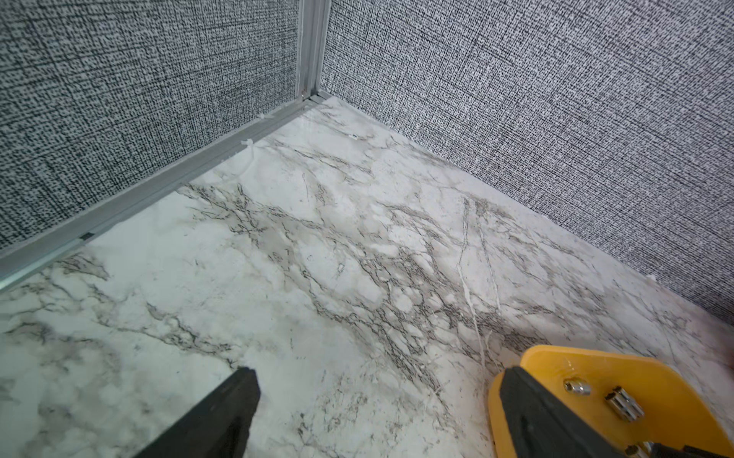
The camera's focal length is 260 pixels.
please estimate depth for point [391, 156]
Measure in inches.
18.2 inches

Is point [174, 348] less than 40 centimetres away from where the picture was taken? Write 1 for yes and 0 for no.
1

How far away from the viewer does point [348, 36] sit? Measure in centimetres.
48.4 centimetres

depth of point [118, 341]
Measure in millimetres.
199 millimetres

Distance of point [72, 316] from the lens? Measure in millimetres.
200 millimetres

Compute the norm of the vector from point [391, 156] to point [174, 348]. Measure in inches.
15.2 inches

